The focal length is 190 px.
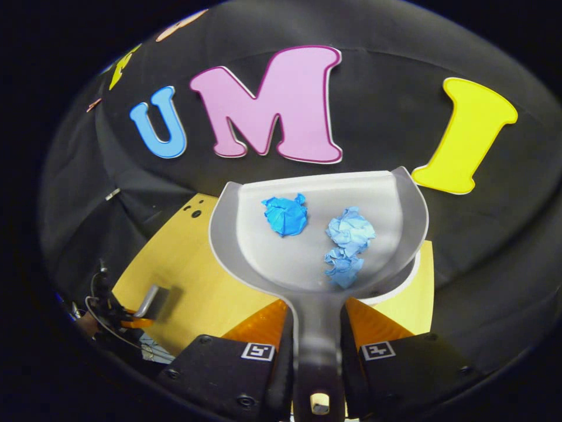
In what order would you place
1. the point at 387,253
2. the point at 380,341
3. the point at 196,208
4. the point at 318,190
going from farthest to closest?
1. the point at 196,208
2. the point at 318,190
3. the point at 387,253
4. the point at 380,341

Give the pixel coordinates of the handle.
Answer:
(150, 299)

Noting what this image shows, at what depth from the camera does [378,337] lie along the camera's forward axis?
0.215 ft

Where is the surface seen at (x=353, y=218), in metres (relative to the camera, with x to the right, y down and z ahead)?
(0.067, 0.008, 0.164)

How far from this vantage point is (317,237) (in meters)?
0.172

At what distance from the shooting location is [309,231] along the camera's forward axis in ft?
0.579

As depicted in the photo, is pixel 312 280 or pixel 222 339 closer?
pixel 222 339

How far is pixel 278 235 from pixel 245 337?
118 mm

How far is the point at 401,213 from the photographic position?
0.152m

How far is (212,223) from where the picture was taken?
0.169m

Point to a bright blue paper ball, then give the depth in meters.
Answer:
[285, 215], 0.184 meters

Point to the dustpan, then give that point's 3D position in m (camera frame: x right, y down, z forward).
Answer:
[318, 234], at (0.035, 0.025, 0.172)

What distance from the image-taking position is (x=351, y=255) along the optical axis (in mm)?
149

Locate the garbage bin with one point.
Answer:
[400, 281]

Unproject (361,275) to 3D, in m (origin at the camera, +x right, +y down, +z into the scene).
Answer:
(0.066, 0.062, 0.138)

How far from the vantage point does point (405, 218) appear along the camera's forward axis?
145mm

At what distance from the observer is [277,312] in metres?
0.110

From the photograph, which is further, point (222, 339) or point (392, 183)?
point (392, 183)

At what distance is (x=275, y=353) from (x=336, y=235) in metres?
0.124

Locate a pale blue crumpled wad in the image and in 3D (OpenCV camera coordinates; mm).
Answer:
(348, 243), at (59, 33, 155)

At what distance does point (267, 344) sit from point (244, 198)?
0.562ft
